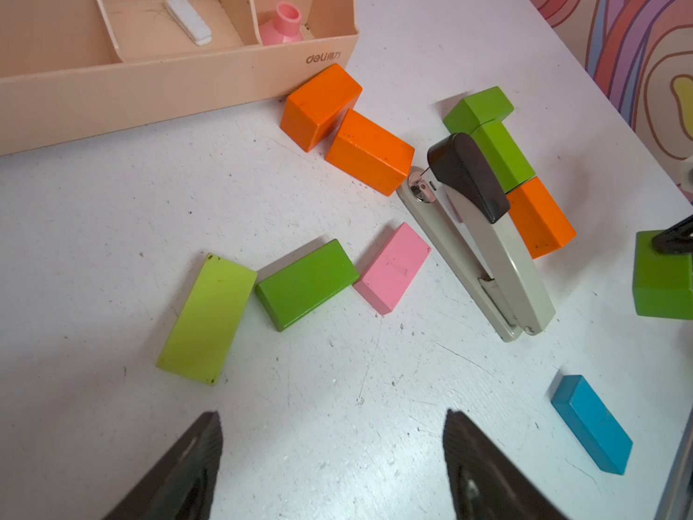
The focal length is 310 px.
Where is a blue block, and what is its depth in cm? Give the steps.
Location: (604, 439)
Edges: (577, 438), (610, 413)
Size in the image = √((610 - 577)² + (438 - 413)²) = 41 px
Physical size ≈ 3.1 cm
Distance = focal length × physical size / size in the image = 310 × 3.1 / 41 = 23.4 cm
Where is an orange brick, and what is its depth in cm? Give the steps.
Location: (317, 104)
Edges: (288, 135), (348, 74)
Size in the image = √((348 - 288)² + (135 - 74)²) = 86 px
Physical size ≈ 6.4 cm
Distance = focal length × physical size / size in the image = 310 × 6.4 / 86 = 23.1 cm
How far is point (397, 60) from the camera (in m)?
0.317
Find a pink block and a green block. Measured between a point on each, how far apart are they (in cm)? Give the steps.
Pink block: at (386, 279), depth ≈ 20.8 cm
Green block: at (196, 347), depth ≈ 15.7 cm
Gap across the image ≈ 10.8 cm
Depth gap = 20.8 - 15.7 = 5.1 cm
Distance = √(gap across the image² + depth gap²) = √(10.8² + 5.1²) = 11.9 cm
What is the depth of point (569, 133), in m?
0.387
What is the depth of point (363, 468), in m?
0.178
